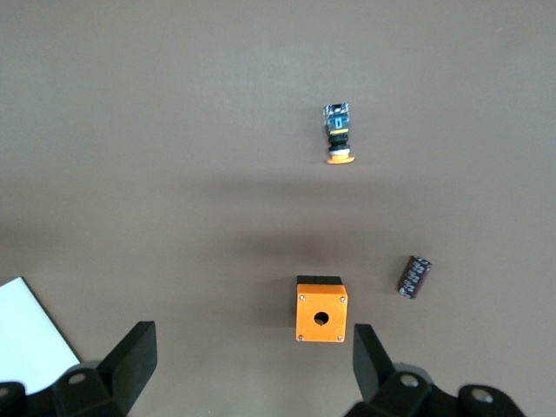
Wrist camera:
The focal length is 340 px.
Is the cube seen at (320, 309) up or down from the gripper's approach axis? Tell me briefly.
Shift down.
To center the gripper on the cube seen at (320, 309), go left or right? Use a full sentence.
Horizontally, the cube seen at (320, 309) is offset from the gripper to the right.
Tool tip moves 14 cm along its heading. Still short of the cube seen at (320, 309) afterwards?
Yep
